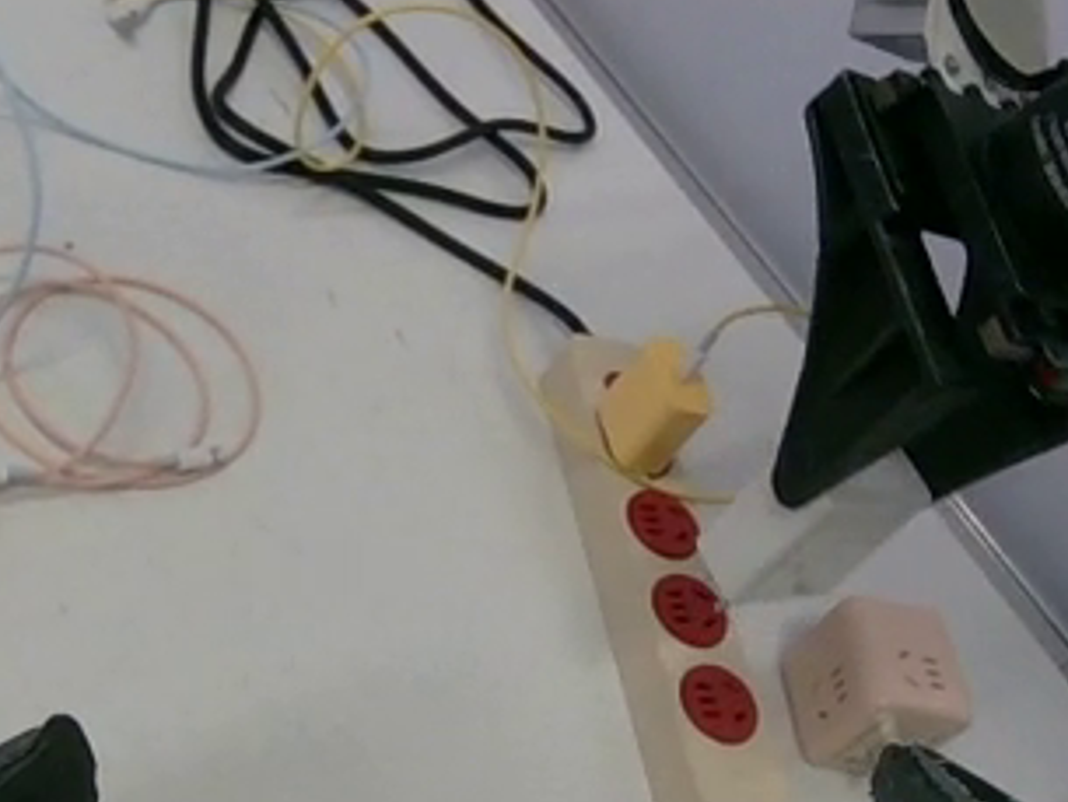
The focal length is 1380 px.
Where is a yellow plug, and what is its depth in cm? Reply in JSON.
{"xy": [653, 404], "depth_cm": 59.0}
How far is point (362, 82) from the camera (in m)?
0.737
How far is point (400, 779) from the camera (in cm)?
50.6
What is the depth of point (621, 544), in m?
0.595
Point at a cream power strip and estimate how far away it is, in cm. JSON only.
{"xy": [716, 754], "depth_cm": 54.6}
